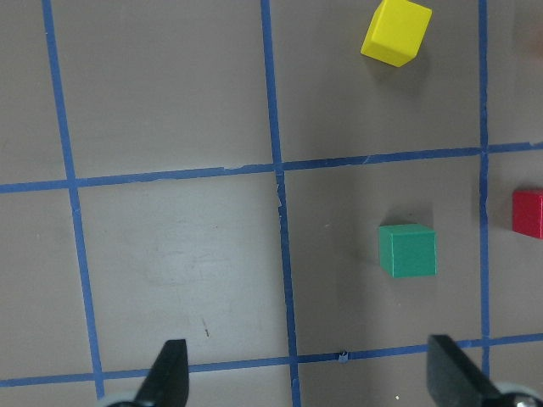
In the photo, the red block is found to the right of the gripper.
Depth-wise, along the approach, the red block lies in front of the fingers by 11 in.
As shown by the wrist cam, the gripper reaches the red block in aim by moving up.
